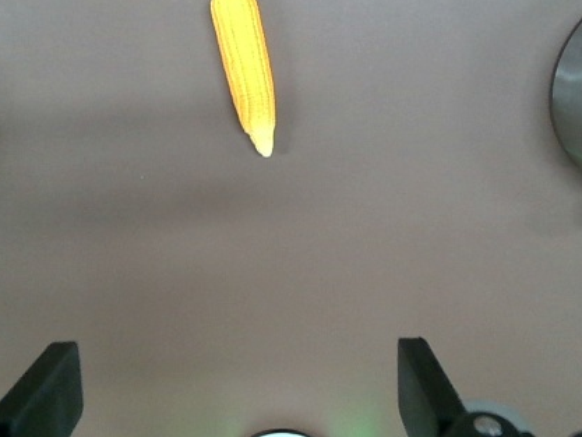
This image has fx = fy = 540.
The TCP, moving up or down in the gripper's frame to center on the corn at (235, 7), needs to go 0.157 m up.
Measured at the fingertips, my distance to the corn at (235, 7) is 0.428 m.
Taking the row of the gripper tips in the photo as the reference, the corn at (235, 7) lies above it.
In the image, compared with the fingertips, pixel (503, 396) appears lower.
